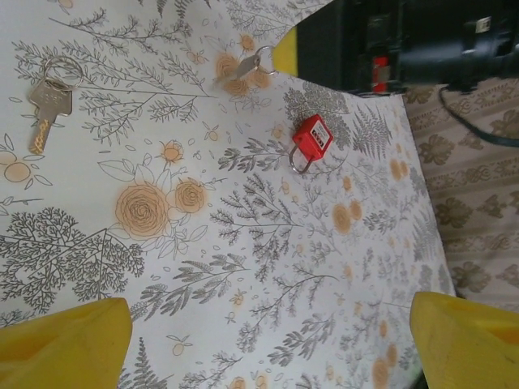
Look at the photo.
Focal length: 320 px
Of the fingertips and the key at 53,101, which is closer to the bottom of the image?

the fingertips

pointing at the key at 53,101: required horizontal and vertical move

left: 0.139 m, up: 0.038 m

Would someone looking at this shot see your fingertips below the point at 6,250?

yes

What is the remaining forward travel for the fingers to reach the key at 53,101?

0.140 m

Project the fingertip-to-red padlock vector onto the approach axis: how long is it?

0.289 m

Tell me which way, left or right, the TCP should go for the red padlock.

right

